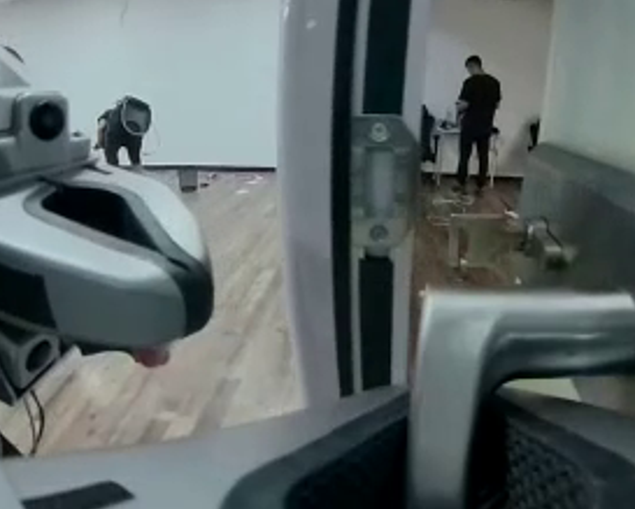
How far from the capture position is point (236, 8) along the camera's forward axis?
14.477 ft

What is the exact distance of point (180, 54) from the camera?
4.766 m

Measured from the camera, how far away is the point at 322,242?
8.35 inches

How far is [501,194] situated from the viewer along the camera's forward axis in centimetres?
380.9

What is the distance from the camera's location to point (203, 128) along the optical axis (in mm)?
5066

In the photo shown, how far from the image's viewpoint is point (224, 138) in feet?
16.599

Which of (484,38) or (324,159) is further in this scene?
(484,38)

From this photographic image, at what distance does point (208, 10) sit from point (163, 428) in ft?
16.954

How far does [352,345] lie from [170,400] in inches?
64.38

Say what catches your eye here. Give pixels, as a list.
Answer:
- lever (459, 391)

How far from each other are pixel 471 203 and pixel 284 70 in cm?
375.8

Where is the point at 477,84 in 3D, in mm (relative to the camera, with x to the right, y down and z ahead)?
(1714, -1938, 3372)

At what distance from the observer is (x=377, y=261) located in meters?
0.229

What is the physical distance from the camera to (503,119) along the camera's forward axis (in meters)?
4.185

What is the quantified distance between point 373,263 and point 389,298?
31mm

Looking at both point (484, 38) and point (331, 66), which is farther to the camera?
point (484, 38)

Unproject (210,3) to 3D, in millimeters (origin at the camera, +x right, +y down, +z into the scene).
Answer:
(-1742, -3416, 4448)
